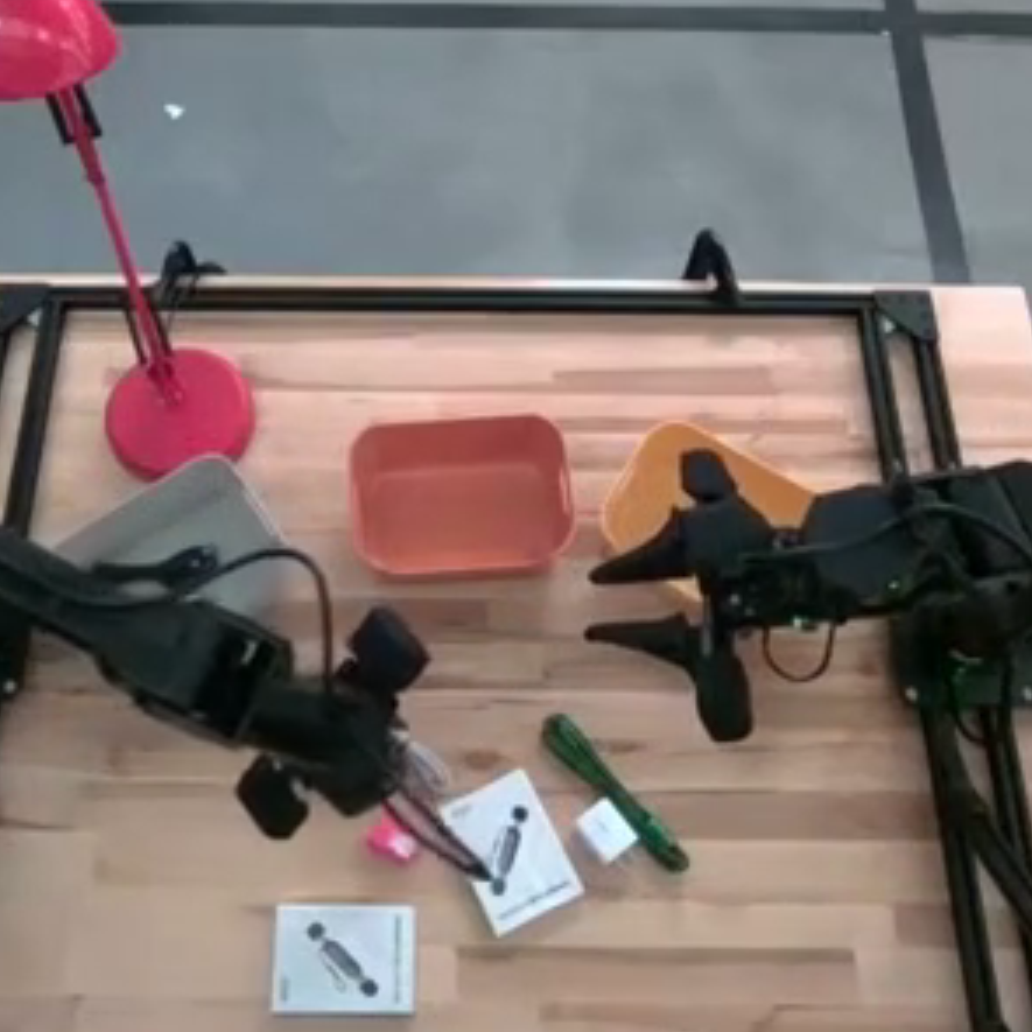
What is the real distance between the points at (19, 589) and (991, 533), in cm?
57.6
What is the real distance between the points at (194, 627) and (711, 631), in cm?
32.9
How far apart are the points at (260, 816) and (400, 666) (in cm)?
16.0
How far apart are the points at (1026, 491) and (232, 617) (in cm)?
49.7
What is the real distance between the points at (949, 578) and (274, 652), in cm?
41.8
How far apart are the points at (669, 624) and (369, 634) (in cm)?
24.7
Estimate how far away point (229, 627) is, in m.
0.72
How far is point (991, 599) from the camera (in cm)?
64.0
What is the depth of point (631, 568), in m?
0.75
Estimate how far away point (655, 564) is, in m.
0.75
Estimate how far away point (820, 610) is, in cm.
68.3
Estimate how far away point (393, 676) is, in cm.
82.8
